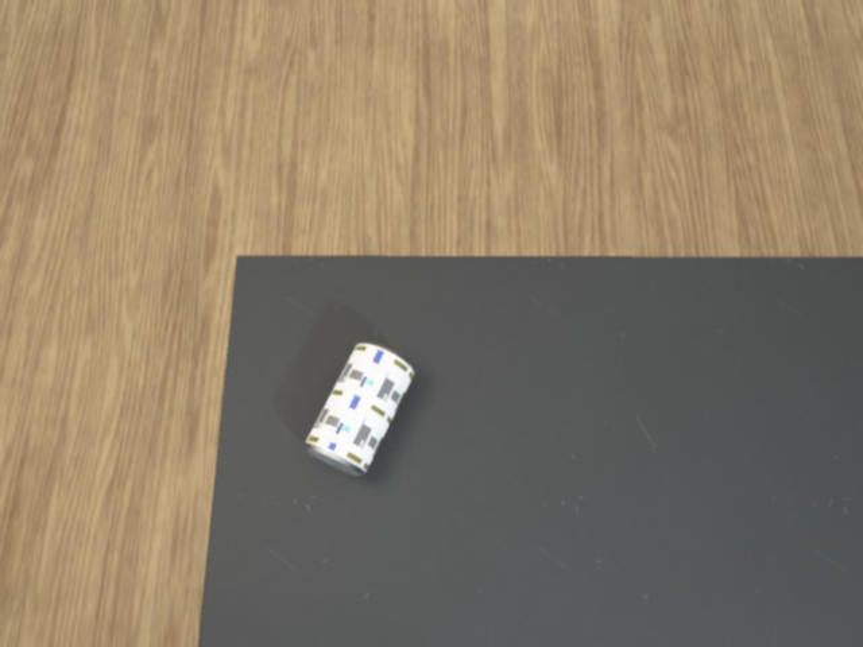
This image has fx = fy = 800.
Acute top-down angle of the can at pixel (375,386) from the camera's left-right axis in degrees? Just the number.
65
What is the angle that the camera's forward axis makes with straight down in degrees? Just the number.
21
